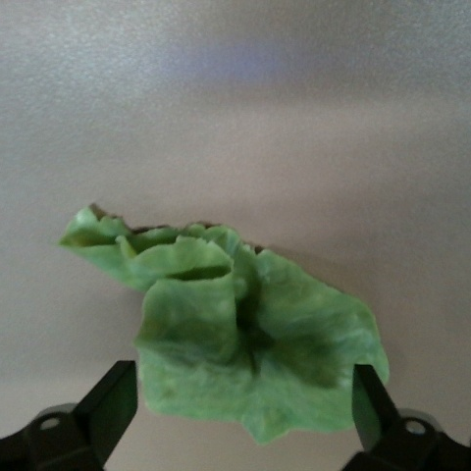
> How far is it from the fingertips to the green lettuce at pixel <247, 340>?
1.9 cm
